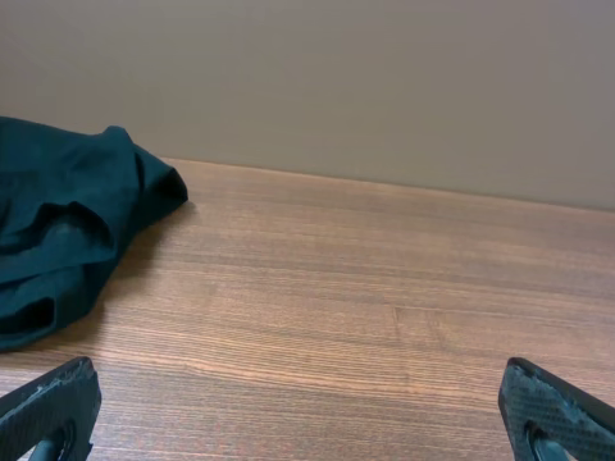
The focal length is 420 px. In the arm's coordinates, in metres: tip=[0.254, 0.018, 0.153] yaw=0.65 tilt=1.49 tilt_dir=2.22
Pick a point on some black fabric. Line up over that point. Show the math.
Black fabric: at (27, 197)
Spot straight below the gripper: below the picture
Offset right in the picture ≈ -0.248 m
Offset up in the picture ≈ 0.282 m
Picture right, in the arm's axes = (cos(yaw), sin(yaw)) = (cos(0.65), sin(0.65)) = (0.796, 0.605)
Picture up, in the arm's axes = (-sin(yaw), cos(yaw)) = (-0.605, 0.796)
Move = offset right × picture right + offset up × picture up = -0.248 × (0.796, 0.605) + 0.282 × (-0.605, 0.796) = (-0.368, 0.074) m
Target = tip + move = (0.254, 0.018) + (-0.368, 0.074) = (-0.114, 0.092) m
Distance to move = √((-0.368)² + 0.074²) = 0.375 m
Lined up to begin with (within 0.02 m)? 0.375 ≥ 0.02, so no
